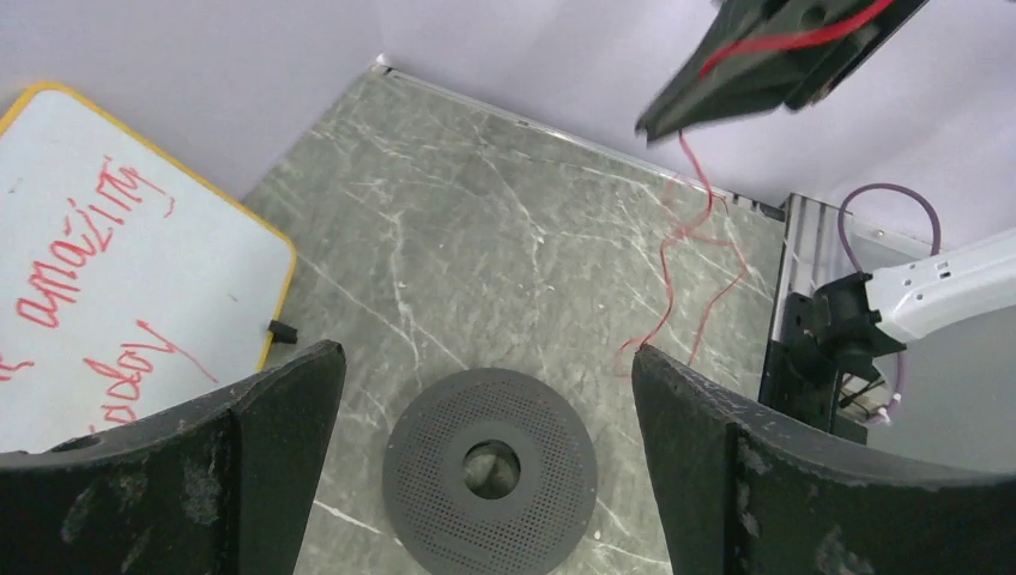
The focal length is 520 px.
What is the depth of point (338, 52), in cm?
77.4
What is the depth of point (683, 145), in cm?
79.9
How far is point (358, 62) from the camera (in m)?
0.835
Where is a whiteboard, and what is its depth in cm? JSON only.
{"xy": [146, 270], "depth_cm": 47.1}
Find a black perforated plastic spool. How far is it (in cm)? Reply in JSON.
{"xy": [467, 533], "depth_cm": 44.9}
